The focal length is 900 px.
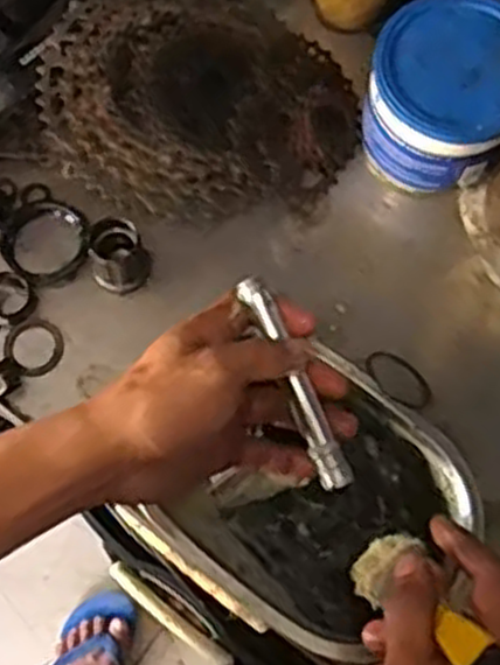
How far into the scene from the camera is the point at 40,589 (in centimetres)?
136.0

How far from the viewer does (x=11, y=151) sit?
63.1 centimetres

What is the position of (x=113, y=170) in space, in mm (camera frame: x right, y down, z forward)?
(-95, -112, 621)

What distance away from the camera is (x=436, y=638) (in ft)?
1.461

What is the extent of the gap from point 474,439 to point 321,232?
0.572 ft

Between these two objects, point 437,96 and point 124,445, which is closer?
point 124,445

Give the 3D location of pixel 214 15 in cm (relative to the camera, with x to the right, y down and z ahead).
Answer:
(-2.7, -23.6, 66.7)

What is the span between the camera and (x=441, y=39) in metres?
0.571

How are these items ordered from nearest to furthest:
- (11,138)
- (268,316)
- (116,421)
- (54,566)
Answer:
1. (116,421)
2. (268,316)
3. (11,138)
4. (54,566)

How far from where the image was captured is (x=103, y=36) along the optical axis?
639 mm

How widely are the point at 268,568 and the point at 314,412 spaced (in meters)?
0.116

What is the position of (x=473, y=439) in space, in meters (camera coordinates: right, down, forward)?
(0.147, 0.070, 0.605)

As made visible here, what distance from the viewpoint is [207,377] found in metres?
0.437

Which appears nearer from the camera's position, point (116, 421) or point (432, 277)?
point (116, 421)

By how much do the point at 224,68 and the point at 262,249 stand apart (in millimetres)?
144

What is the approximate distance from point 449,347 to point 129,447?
275mm

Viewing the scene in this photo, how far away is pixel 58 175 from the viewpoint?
25.11 inches

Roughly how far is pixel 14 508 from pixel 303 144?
337 mm

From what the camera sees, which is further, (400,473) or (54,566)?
(54,566)

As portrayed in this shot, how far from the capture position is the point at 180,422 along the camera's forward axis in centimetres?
43.4

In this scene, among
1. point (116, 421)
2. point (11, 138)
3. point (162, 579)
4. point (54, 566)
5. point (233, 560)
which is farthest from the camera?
point (54, 566)

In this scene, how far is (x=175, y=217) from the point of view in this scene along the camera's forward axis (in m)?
0.631

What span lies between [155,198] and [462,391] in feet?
0.808
